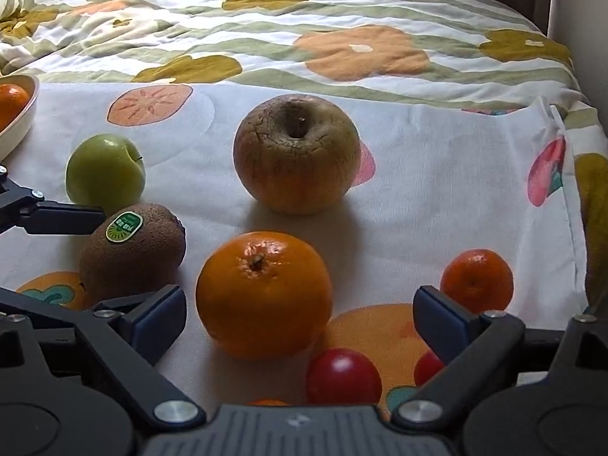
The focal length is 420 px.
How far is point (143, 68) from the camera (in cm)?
87.7
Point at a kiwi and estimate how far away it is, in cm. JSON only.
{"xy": [134, 255], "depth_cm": 19.9}
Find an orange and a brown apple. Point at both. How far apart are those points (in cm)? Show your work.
Orange: pixel (264, 288), depth: about 16.5 cm
Brown apple: pixel (295, 152), depth: about 21.7 cm
Gap across the image: about 6.1 cm
Depth gap = 21.7 - 16.5 = 5.2 cm
Straight-line distance = sqrt(gap across the image^2 + depth gap^2) = sqrt(6.1^2 + 5.2^2) = 8.0 cm
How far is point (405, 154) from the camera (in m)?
0.294
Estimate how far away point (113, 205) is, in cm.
24.7
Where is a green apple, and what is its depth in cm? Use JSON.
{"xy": [106, 170], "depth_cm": 24.0}
